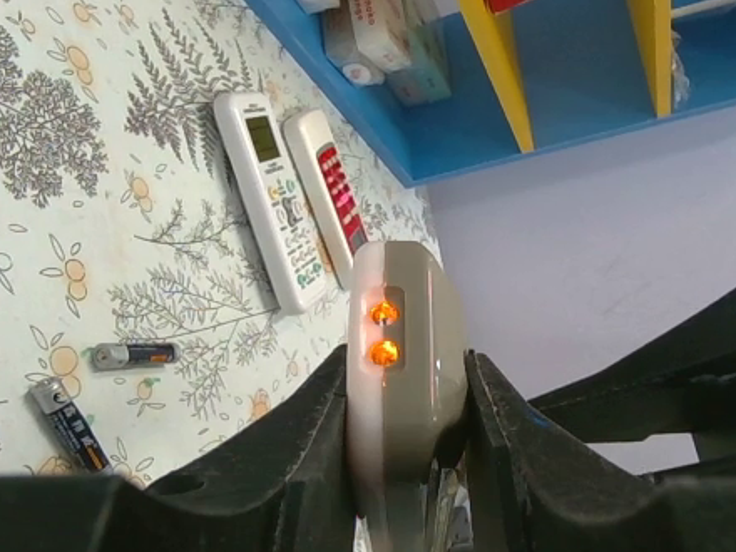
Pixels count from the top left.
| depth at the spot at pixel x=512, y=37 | 0.676 meters |
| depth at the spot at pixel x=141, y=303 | 0.296 meters |
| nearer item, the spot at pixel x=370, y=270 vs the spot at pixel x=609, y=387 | the spot at pixel x=370, y=270 |
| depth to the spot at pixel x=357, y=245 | 0.505 meters |
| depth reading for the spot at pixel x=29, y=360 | 0.237 meters |
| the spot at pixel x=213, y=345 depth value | 0.338 meters |
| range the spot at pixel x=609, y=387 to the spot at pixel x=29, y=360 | 0.195 meters |
